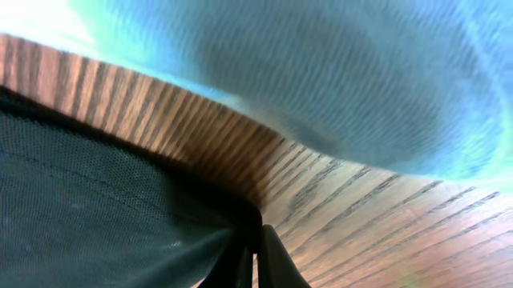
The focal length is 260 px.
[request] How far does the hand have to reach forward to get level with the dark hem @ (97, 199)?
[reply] 0.008 metres.
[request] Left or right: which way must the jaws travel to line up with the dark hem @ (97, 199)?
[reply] Left.
